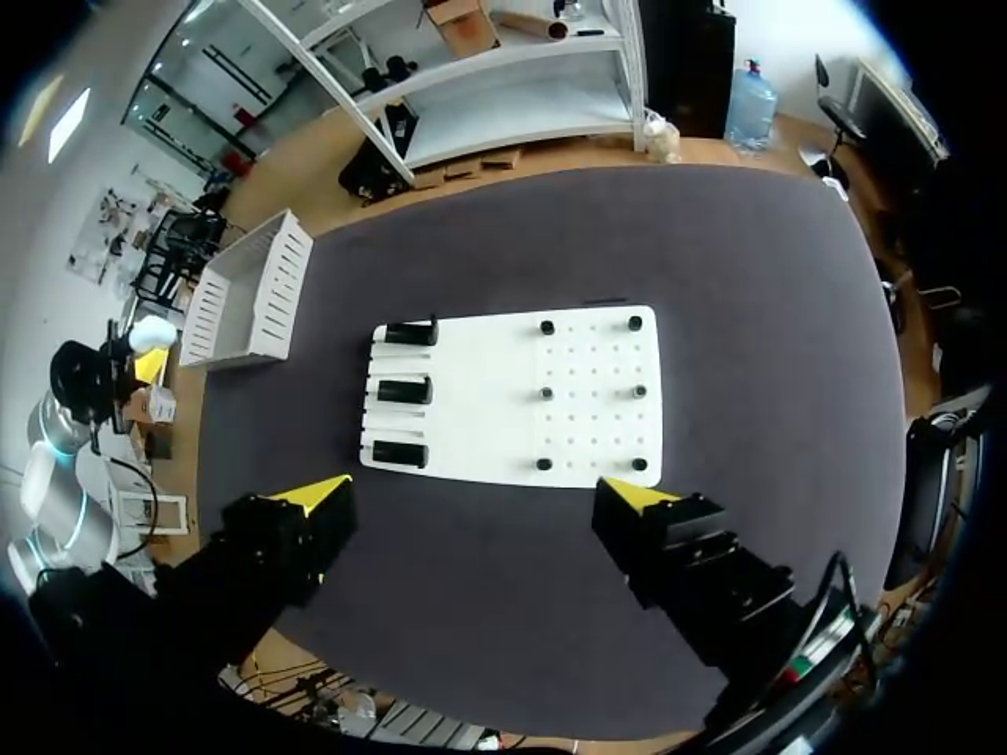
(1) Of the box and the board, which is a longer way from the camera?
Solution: the box
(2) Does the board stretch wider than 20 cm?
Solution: no
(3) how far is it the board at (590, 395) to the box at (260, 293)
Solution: approx. 43.1 cm
